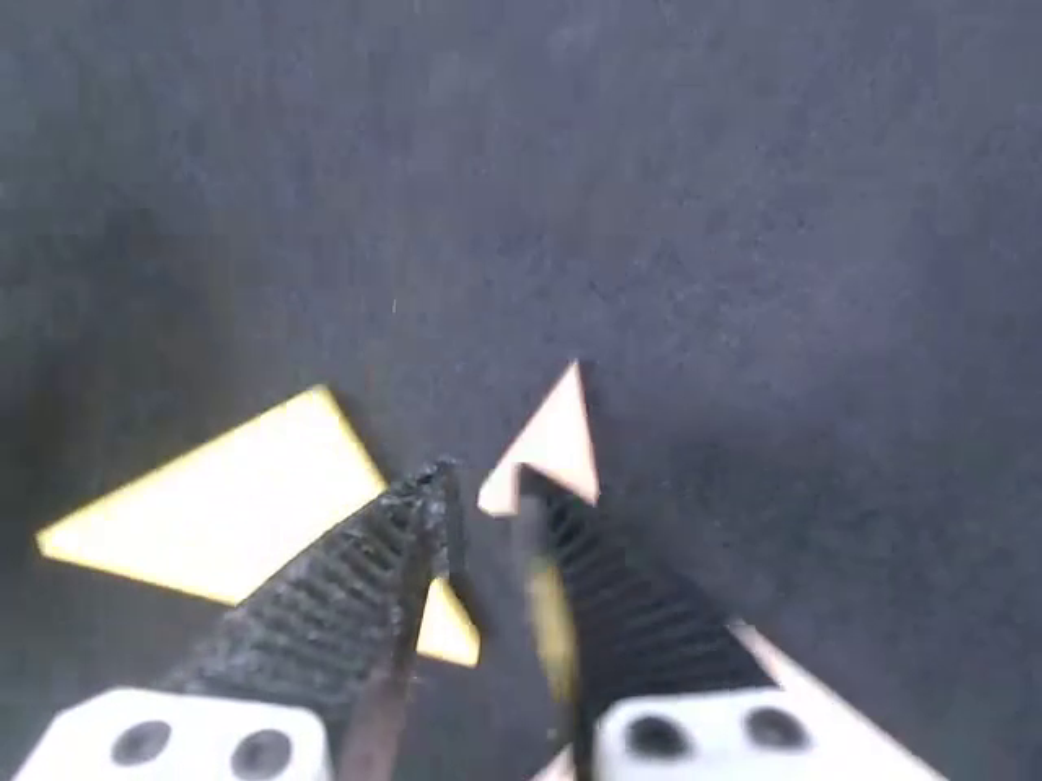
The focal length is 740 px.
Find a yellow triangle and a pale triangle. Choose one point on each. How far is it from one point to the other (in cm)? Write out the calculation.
Yellow triangle: at (228, 505), depth ≈ 16.9 cm
Pale triangle: at (554, 431), depth ≈ 16.6 cm
Gap in the image plane ≈ 7.6 cm
Depth gap = 16.9 - 16.6 = 0.3 cm
Straight-line distance = sqrt(gap in the image plane^2 + depth gap^2) = sqrt(7.6^2 + 0.3^2) = 7.6 cm
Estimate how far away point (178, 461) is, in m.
0.17
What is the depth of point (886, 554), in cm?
17.1
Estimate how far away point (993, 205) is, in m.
0.15
